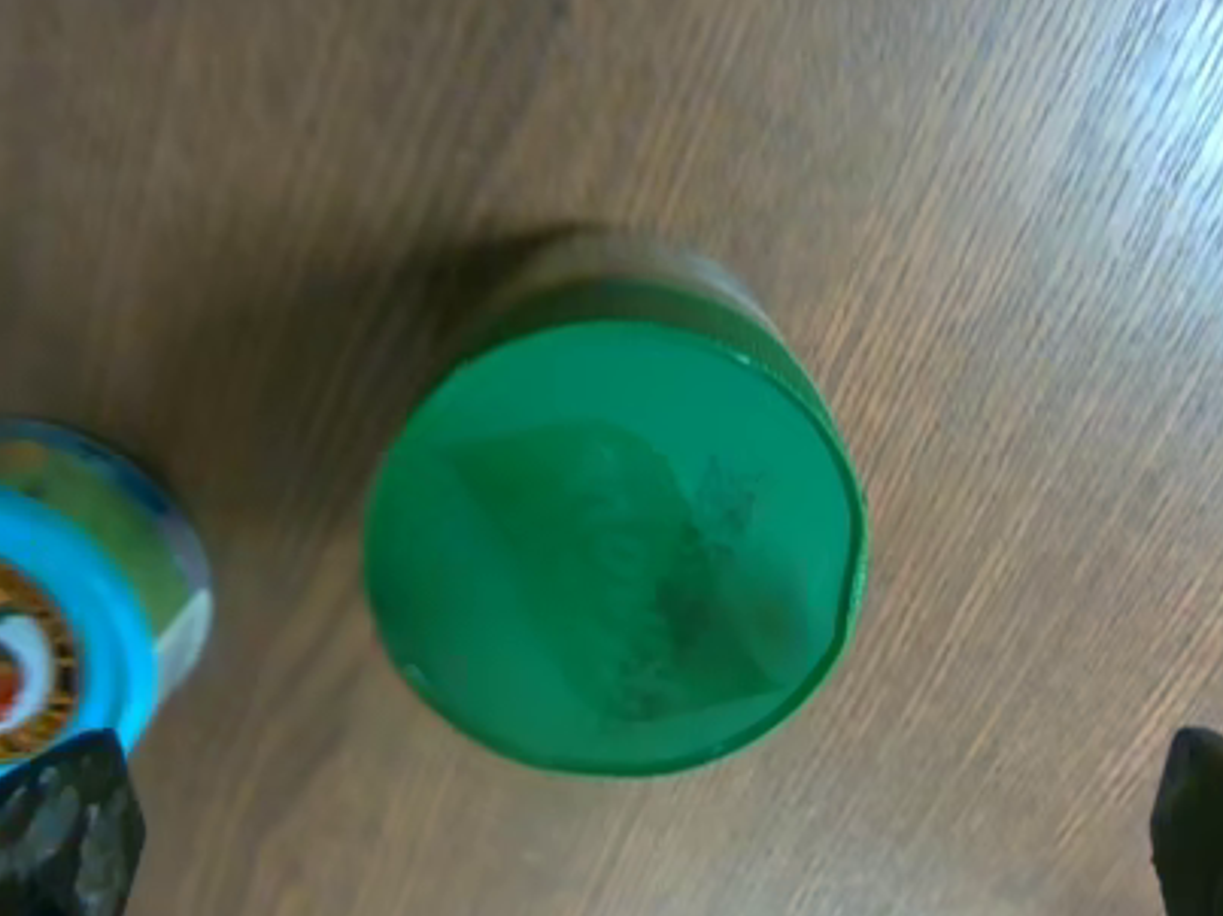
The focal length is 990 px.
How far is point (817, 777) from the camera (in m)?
0.240
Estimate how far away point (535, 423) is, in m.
0.120
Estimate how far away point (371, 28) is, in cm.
18.2
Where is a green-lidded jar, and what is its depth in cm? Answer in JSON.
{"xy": [617, 517], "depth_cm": 12.4}
